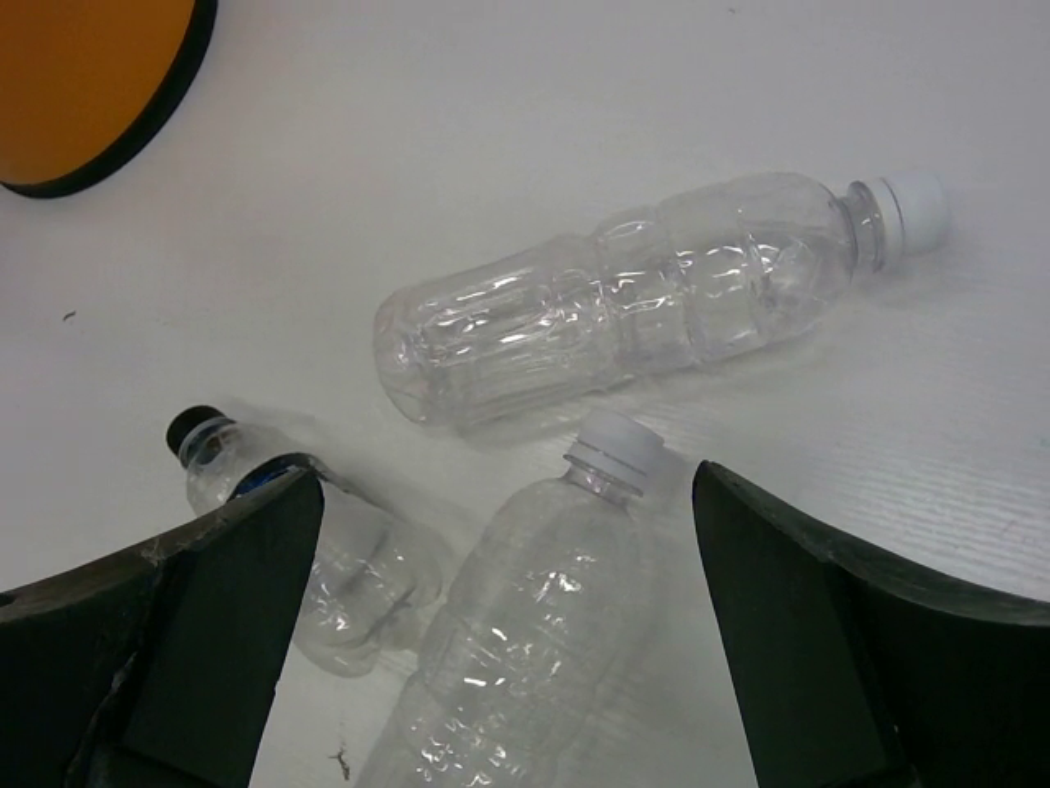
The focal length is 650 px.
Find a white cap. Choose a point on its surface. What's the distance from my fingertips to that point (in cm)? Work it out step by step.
Where the fingertips would meet: pixel (505, 482), depth ~ 14.9 cm
White cap: pixel (614, 444), depth ~ 22.8 cm
Ahead = object depth - fingertip depth = 22.8 - 14.9 = 7.9 cm
Right of the fingertips ~ 3.5 cm
Down from the fingertips ~ -0.3 cm
Distance = sqrt(ahead**2 + right**2 + down**2) = sqrt(7.9**2 + 3.5**2 + (-0.3)**2) = 8.6 cm
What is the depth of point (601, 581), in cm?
22.5
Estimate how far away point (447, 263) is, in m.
0.322
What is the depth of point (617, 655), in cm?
25.2
